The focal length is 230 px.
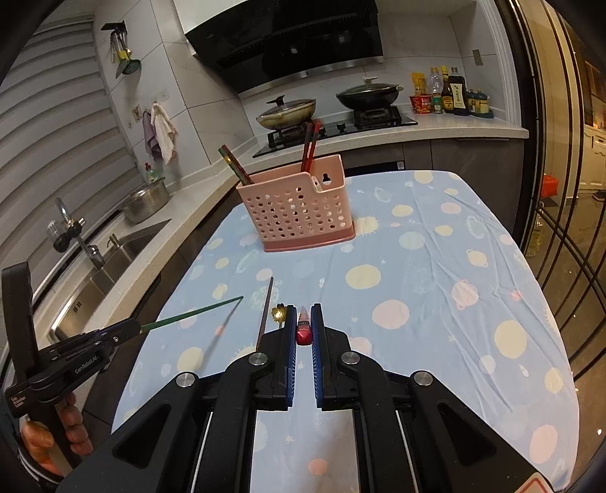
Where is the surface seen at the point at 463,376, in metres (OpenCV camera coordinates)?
(0.171, 0.131, 0.185)

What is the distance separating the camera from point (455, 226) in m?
0.36

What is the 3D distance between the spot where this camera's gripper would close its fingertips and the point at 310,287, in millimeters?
233

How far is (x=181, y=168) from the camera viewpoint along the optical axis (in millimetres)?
984

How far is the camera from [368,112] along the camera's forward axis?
3.130ft

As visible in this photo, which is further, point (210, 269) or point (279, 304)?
point (210, 269)

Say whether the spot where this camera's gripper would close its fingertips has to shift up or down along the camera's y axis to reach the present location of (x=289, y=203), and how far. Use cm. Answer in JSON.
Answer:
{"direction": "up", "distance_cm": 12.3}

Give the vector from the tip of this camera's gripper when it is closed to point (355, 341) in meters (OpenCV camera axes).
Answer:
(0.060, 0.069, 0.139)

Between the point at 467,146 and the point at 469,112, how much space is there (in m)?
0.37

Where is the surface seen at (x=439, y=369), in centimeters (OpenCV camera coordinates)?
(14.8, 12.5, 20.4)

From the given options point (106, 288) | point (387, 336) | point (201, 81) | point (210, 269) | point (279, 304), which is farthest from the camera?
point (201, 81)

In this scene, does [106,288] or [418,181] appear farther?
[106,288]

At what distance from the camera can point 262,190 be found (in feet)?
1.25

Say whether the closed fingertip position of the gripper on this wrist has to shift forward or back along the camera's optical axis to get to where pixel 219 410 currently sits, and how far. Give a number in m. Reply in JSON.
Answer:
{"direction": "back", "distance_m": 0.080}

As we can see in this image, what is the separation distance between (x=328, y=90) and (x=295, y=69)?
0.24 metres

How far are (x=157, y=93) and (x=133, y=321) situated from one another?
42.91 inches

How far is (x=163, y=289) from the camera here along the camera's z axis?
0.52 meters

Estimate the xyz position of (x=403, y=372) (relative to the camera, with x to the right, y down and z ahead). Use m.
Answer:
(0.108, 0.128, 0.218)

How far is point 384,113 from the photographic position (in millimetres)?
937

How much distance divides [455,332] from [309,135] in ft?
1.24

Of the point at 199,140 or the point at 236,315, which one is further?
the point at 199,140

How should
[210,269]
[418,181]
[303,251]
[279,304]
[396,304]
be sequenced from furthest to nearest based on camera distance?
[418,181] > [210,269] > [303,251] > [279,304] > [396,304]

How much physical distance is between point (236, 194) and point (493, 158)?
111.3 centimetres

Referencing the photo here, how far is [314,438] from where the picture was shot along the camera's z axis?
187 mm

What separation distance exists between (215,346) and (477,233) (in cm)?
47.3

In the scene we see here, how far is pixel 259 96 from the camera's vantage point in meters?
1.21

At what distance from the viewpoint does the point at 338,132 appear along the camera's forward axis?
3.040 feet
